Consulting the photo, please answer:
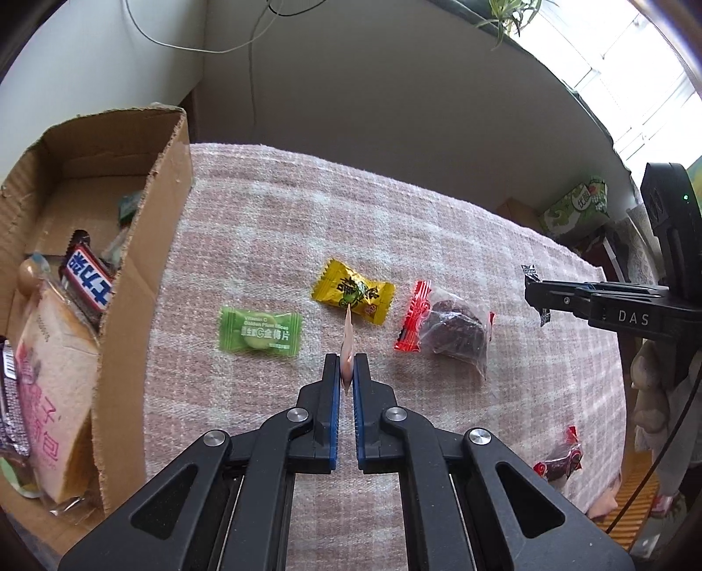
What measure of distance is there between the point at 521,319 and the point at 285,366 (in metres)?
0.22

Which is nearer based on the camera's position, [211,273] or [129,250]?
[129,250]

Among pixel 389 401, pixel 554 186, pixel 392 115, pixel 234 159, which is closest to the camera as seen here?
pixel 389 401

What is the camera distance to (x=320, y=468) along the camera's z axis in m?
0.07

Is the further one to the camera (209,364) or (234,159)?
(234,159)

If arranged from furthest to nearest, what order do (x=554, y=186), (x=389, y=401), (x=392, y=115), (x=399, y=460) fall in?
1. (x=554, y=186)
2. (x=392, y=115)
3. (x=389, y=401)
4. (x=399, y=460)

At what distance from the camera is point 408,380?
16.6 cm

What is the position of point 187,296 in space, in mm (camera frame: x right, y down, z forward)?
(-95, 2, 142)

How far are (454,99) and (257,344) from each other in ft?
2.08

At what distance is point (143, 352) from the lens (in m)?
0.11

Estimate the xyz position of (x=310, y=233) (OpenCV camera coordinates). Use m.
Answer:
(-0.024, -0.040, 0.181)

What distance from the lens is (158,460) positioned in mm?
101

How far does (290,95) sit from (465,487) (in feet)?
2.15

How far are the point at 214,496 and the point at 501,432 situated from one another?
0.21 metres

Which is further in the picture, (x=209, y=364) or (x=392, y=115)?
(x=392, y=115)

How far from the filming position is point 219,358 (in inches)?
5.37

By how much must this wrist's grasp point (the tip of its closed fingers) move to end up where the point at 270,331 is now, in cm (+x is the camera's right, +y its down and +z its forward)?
(-4.2, -1.3, 1.5)

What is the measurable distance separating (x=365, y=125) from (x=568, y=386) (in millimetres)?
637

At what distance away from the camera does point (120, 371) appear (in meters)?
0.08

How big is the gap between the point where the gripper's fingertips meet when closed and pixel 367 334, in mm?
41

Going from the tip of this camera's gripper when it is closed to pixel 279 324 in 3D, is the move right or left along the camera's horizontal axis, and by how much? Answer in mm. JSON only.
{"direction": "left", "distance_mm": 38}

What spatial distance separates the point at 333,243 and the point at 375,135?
53.0 cm

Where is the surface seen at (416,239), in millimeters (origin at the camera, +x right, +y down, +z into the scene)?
(56, -43, 210)

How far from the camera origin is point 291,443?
7.0 centimetres

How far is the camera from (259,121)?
0.53 meters

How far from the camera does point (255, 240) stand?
0.17 m

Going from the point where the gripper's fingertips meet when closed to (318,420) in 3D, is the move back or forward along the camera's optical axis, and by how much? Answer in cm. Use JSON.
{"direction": "back", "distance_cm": 5.4}
